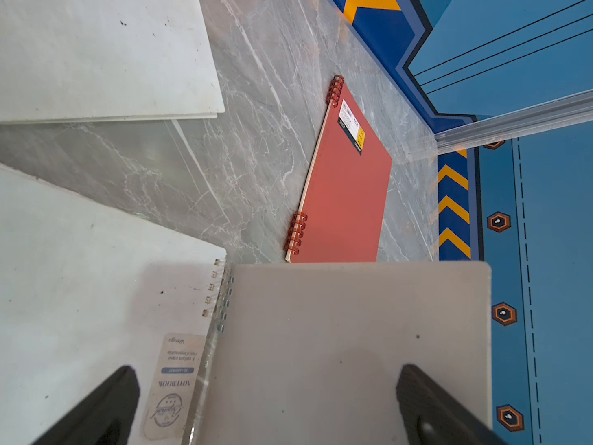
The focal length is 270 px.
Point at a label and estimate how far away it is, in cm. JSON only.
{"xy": [173, 382], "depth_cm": 19.7}
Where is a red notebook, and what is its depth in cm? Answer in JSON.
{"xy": [344, 188], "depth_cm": 37.5}
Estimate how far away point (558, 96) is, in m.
0.570
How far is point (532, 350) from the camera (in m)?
0.560
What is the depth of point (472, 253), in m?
0.662
